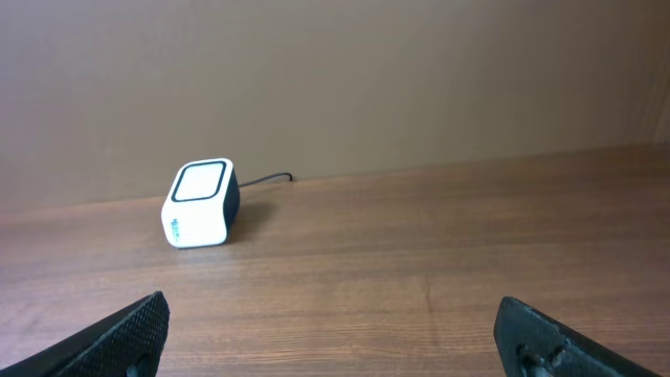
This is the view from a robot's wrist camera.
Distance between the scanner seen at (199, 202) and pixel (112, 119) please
Around 11.4 inches, point to point.
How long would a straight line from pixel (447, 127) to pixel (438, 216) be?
Approximately 7.6 inches.
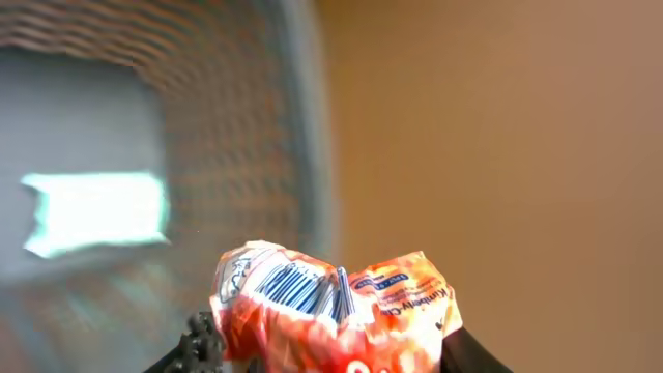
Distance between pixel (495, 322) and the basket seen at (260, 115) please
Around 17.1 inches, point to point.
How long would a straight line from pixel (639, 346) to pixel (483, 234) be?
Approximately 8.7 inches.
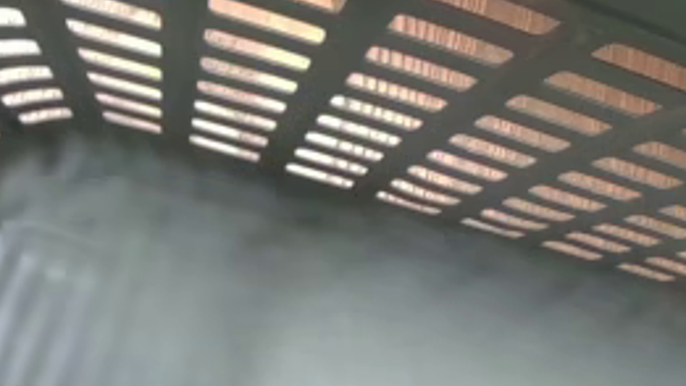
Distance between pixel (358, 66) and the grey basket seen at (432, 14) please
Around 1.7 inches, point to point.
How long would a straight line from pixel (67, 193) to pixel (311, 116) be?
Approximately 4.8 inches.
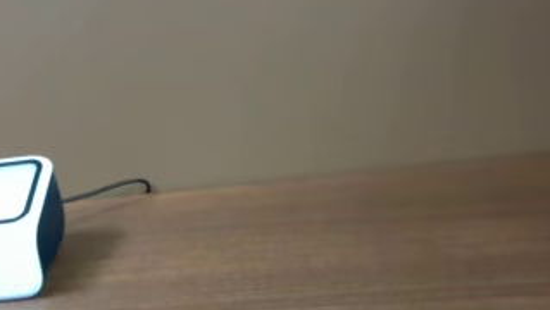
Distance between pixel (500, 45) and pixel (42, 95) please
Around 18.6 inches, point to point.
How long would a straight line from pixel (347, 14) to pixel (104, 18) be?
Approximately 9.4 inches.
